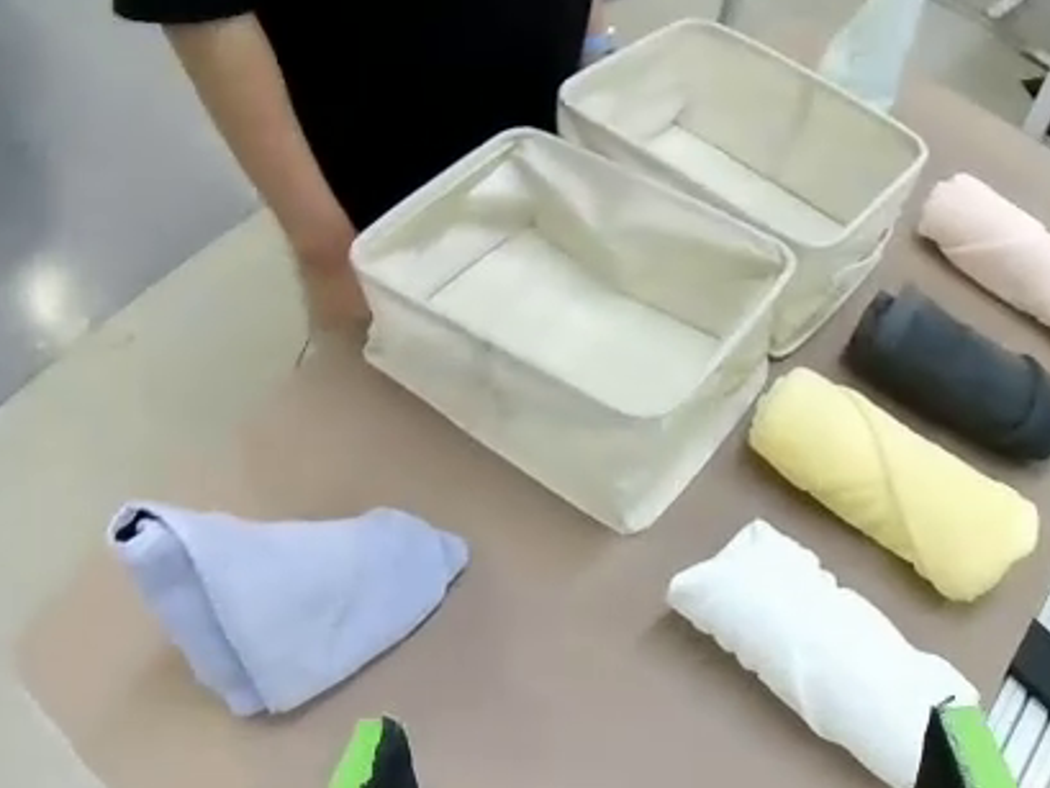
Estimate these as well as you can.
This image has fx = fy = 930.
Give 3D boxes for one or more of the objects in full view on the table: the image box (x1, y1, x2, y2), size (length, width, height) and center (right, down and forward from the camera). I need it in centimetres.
- blue folded cloth: [110, 503, 467, 716]; [19.5, 8.4, 18.9]; [-12.3, 11.2, 55.0] cm

